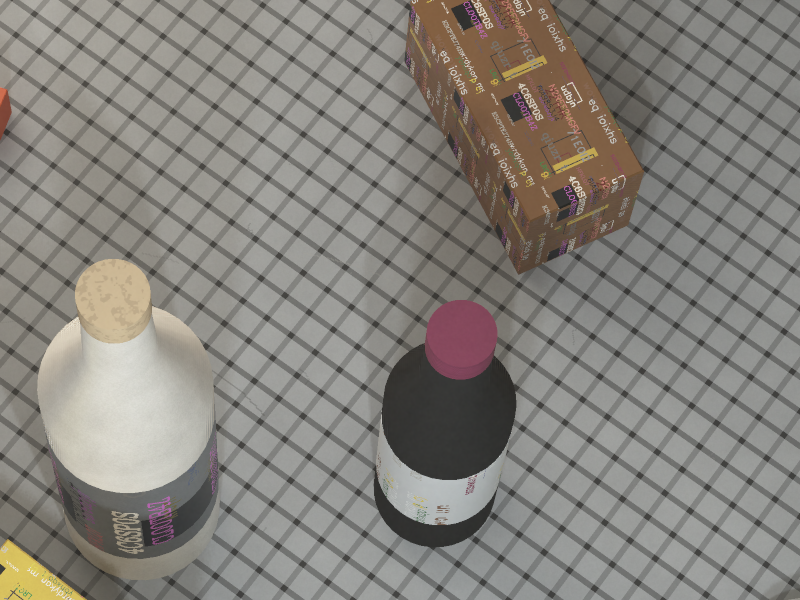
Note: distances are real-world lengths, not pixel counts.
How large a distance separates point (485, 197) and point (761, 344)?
157mm

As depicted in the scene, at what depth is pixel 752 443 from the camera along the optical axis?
153.2cm

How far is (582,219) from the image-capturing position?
1.524 m

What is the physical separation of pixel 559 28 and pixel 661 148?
0.327 feet

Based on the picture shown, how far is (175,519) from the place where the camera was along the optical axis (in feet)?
4.642

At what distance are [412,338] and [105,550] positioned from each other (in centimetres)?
19.7

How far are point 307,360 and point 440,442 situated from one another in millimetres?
187

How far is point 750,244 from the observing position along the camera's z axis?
1569 mm

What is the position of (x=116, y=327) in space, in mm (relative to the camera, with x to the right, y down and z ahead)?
(-112, 11, 1222)

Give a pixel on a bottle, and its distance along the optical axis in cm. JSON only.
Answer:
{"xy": [131, 428], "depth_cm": 130.3}

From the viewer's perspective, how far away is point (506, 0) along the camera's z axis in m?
1.528

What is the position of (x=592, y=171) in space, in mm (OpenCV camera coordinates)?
(93, -62, 1499)

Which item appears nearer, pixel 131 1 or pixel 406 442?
pixel 406 442

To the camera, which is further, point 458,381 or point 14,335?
point 14,335

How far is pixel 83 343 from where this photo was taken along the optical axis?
1.263 metres

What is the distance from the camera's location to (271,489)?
1.515m

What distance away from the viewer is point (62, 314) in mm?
1541
